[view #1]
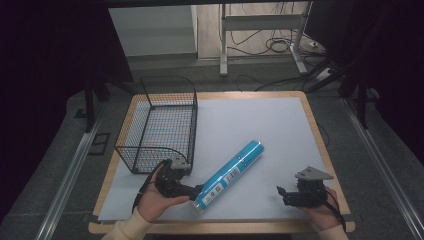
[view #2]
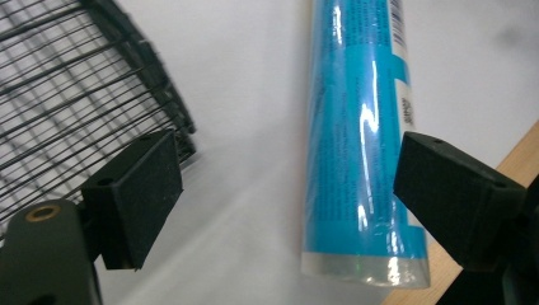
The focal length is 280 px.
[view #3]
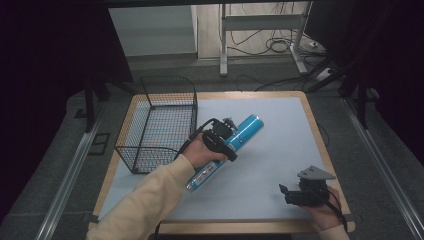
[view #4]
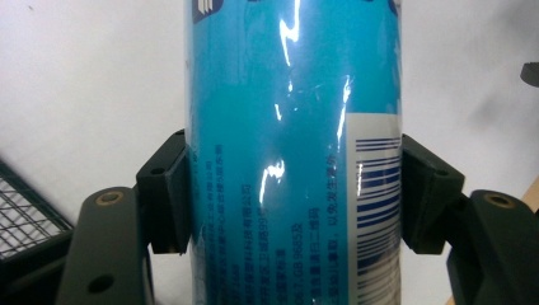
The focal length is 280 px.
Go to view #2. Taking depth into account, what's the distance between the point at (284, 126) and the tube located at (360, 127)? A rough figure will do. 3 inches
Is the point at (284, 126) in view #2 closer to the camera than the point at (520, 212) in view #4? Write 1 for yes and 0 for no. 0
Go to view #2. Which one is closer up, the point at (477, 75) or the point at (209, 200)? the point at (209, 200)
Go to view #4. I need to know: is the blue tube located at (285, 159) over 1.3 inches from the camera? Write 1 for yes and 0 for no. 1
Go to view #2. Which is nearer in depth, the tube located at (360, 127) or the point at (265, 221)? the tube located at (360, 127)
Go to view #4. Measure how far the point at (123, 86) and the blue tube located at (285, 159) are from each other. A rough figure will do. 7 inches
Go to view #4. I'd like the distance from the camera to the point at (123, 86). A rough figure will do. 8 inches
